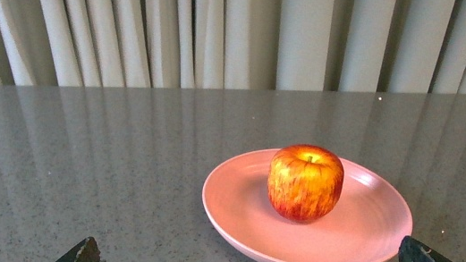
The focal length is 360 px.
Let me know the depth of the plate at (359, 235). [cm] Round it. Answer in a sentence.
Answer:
The distance between the lens and the plate at (359, 235) is 33 centimeters.
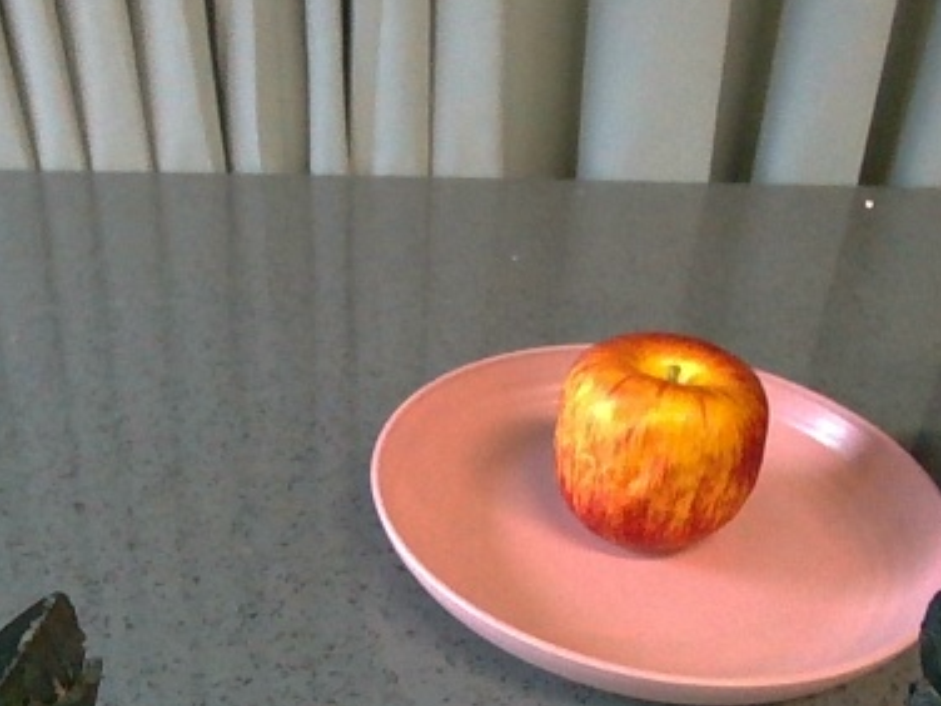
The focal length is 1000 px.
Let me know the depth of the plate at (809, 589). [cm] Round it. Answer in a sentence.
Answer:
The distance between the lens and the plate at (809, 589) is 33 centimeters.
